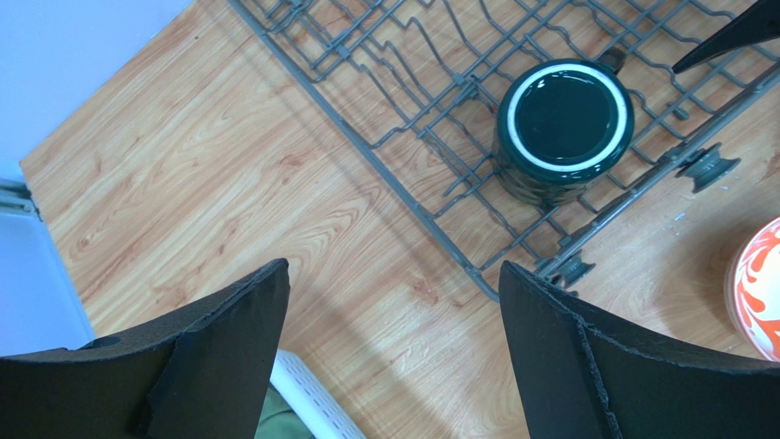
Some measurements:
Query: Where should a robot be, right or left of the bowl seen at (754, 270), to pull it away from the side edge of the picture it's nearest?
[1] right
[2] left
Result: 2
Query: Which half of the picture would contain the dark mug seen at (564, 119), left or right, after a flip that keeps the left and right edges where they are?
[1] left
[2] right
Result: 2
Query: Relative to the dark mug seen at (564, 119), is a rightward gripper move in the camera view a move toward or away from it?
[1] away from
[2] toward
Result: 2
